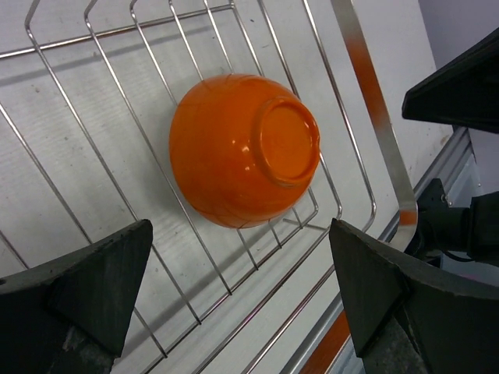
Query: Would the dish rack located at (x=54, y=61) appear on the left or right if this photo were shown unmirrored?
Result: Left.
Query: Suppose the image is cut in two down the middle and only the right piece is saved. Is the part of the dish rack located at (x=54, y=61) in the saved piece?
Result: No.
